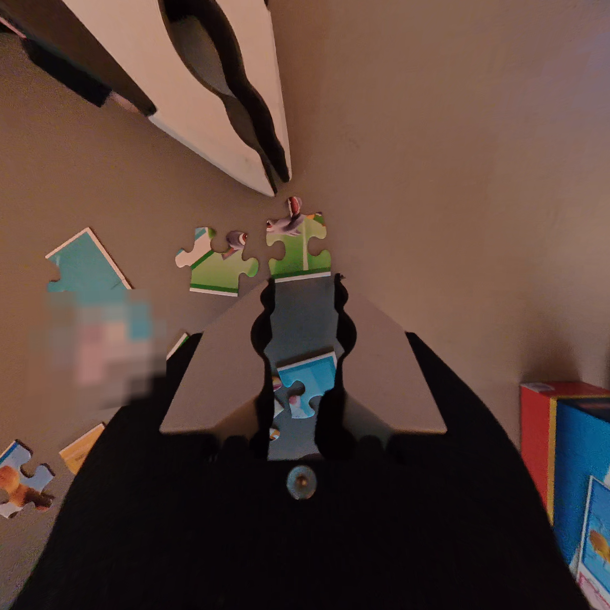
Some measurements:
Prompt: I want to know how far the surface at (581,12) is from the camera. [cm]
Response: 15 centimeters.

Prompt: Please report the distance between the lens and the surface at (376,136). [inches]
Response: 6 inches.

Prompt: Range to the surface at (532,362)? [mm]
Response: 158 millimeters.

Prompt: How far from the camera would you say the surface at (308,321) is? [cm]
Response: 16 centimeters.

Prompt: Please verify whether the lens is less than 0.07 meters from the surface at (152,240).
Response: No.

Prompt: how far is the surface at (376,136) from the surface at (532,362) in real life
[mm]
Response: 169 millimeters.

